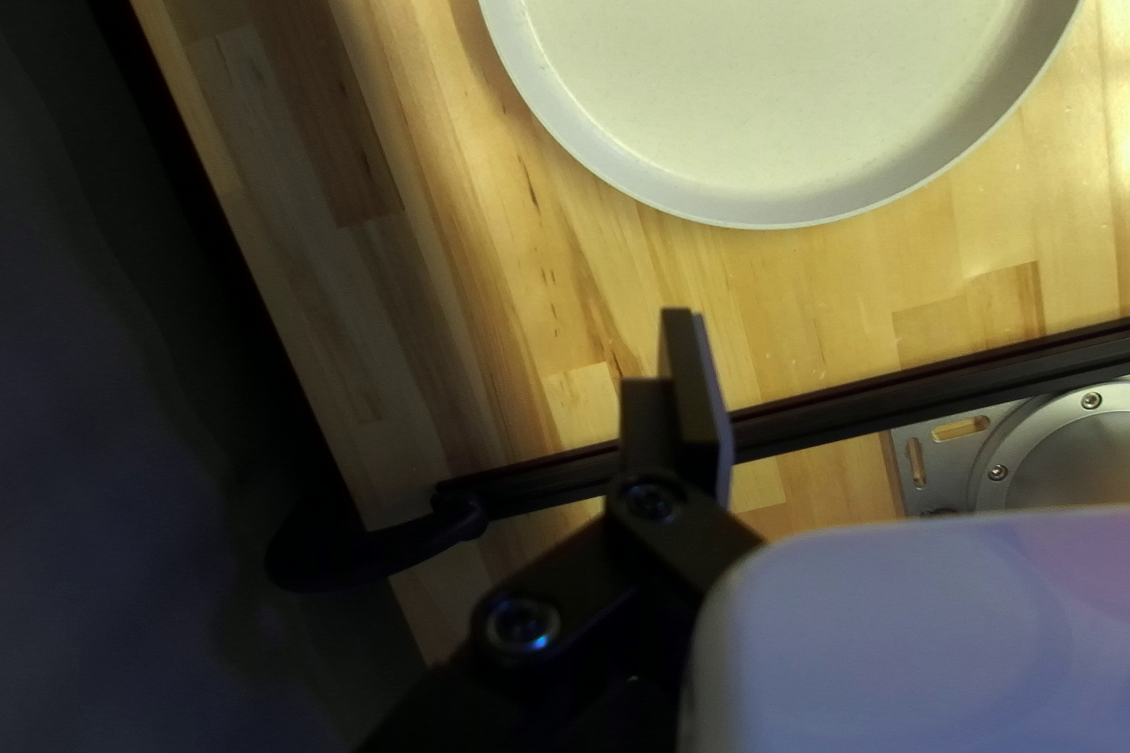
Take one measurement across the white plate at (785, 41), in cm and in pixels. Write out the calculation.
Actual span ≈ 22.2 cm
Edge pixels: (503, 63), (1047, 63)
Span in the image = 1047 − 503 = 544 px
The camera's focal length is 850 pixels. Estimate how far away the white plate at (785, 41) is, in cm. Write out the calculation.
Depth = focal length × actual span / span in the image = 850 × 22.2 / 544 = 34.7 cm
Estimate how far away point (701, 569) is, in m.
0.09
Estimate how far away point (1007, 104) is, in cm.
35.1
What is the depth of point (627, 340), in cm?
41.9
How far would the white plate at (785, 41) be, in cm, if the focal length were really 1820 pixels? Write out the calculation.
Depth = focal length × actual span / span in the image = 1820 × 22.2 / 544 = 74.3 cm
